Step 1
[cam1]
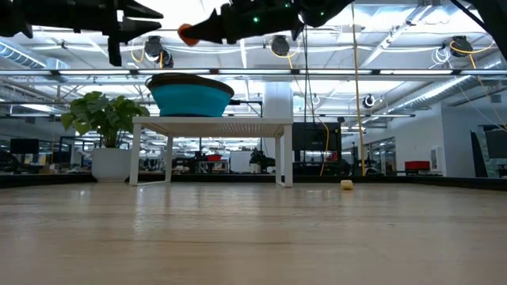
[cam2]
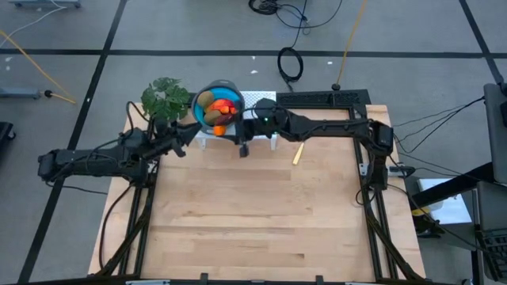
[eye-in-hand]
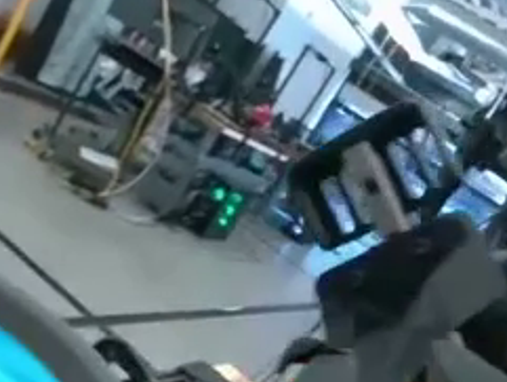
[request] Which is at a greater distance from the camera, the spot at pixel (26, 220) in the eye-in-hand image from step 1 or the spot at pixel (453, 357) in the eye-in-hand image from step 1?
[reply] the spot at pixel (26, 220) in the eye-in-hand image from step 1
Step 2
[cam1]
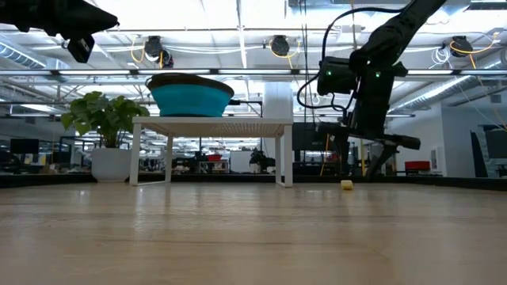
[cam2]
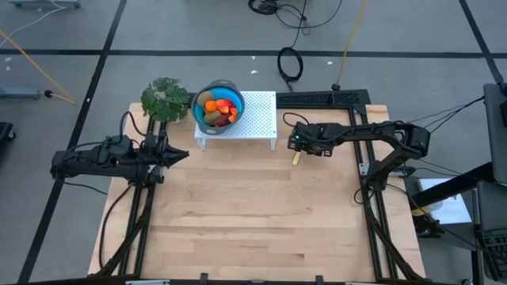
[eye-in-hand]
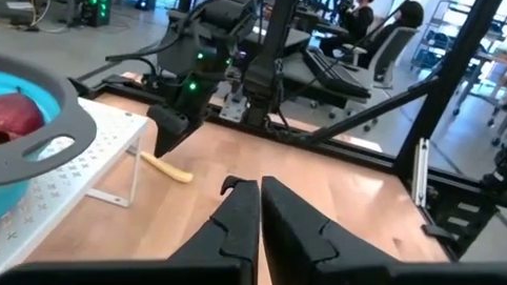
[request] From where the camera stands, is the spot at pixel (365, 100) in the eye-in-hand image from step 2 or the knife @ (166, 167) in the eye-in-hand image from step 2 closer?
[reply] the knife @ (166, 167) in the eye-in-hand image from step 2
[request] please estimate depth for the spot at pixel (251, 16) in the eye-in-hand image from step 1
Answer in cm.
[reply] 553 cm
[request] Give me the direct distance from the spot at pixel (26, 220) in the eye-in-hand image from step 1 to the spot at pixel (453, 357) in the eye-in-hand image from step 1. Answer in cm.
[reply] 376 cm
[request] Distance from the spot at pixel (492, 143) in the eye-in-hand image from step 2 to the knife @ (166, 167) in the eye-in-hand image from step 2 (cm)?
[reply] 423 cm
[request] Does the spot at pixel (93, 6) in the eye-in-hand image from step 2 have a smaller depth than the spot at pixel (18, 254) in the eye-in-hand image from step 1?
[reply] no
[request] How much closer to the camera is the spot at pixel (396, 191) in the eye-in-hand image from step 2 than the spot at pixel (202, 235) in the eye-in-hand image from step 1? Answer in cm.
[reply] 458 cm
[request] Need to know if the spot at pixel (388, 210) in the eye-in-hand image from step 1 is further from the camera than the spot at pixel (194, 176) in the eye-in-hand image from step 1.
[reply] no
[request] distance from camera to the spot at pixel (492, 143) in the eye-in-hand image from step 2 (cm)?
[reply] 383 cm
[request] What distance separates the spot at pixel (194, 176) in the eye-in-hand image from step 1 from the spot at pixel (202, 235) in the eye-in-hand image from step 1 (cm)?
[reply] 46 cm
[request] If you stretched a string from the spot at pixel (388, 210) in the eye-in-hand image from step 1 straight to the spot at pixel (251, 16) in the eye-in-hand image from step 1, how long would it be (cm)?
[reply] 548 cm
